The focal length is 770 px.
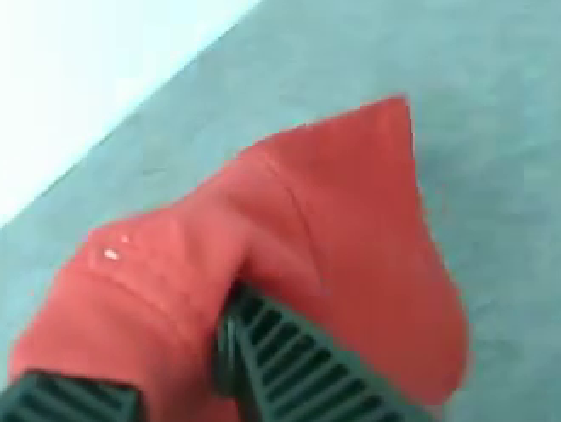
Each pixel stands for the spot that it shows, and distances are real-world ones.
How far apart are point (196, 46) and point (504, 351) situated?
0.293 metres

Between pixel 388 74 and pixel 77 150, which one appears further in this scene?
pixel 77 150

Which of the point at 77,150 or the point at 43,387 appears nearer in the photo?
the point at 43,387

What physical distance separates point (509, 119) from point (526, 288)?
0.316ft

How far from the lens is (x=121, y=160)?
50.0 centimetres

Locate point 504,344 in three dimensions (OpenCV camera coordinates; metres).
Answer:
(0.105, 0.062, 0.371)

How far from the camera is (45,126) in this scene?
500mm

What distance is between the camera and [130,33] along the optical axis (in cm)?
50.0

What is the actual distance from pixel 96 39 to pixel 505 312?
0.981 feet

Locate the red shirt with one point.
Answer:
(337,227)

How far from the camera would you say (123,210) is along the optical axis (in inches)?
18.87

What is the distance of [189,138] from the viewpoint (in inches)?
19.26

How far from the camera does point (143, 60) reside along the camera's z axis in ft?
1.696

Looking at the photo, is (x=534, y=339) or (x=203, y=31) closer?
(x=534, y=339)

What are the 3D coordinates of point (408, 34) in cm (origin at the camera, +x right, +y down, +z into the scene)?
(7.9, -10.8, 46.9)

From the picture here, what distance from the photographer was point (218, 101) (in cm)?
49.5

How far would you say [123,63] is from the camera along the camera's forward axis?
0.509m

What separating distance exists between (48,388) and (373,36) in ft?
1.337
